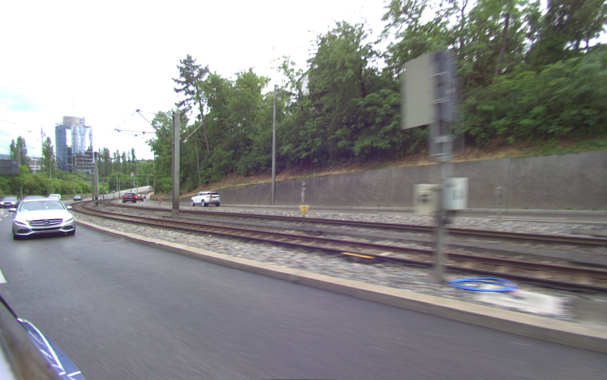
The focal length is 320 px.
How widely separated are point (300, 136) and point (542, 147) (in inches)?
803

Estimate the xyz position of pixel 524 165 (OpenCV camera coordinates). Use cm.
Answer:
(1294, -133, 1807)

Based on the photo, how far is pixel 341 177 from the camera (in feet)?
86.7

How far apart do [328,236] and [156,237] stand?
18.2ft

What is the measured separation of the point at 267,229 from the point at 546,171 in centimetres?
1580

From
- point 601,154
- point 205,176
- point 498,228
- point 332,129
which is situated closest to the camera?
point 498,228

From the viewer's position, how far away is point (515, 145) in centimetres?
1976

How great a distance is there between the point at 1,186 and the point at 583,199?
8358cm

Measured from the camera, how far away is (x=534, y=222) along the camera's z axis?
10851 mm

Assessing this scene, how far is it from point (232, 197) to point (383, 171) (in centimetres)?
1929

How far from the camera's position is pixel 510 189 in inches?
727

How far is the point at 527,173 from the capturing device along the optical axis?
17989 mm

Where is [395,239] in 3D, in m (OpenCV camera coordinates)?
(2.89, 1.46, 9.38)

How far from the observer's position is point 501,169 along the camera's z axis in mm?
18759

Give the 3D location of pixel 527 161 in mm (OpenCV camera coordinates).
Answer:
(13058, -1534, 17984)

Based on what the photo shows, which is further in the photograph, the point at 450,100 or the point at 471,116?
the point at 471,116

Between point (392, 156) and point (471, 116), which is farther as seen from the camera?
point (392, 156)

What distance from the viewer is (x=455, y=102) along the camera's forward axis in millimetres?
4882

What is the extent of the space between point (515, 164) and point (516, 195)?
177cm

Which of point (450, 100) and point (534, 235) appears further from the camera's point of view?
point (534, 235)

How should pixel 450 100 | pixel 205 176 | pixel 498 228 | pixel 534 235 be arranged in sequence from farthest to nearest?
pixel 205 176 > pixel 498 228 > pixel 534 235 > pixel 450 100

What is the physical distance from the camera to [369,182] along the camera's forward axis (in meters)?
24.7

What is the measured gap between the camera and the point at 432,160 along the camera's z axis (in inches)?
884
